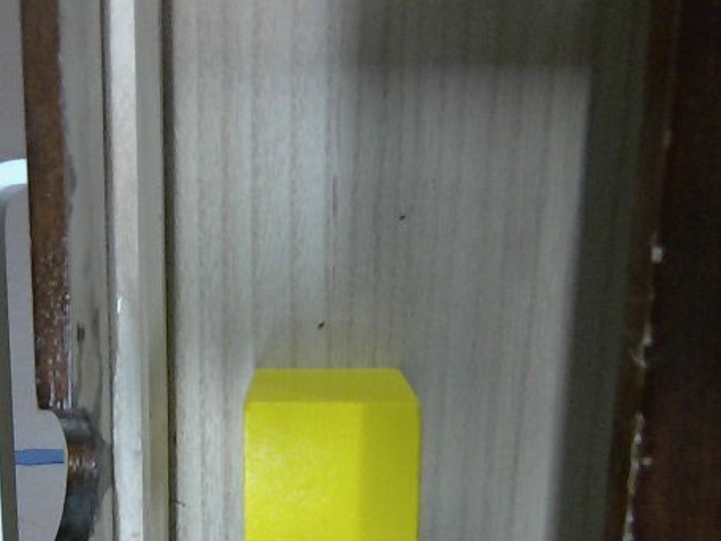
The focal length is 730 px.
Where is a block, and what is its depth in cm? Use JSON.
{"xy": [331, 435], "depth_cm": 20.0}
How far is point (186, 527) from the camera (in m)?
0.257
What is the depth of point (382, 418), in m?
0.199
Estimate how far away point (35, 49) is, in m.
0.169
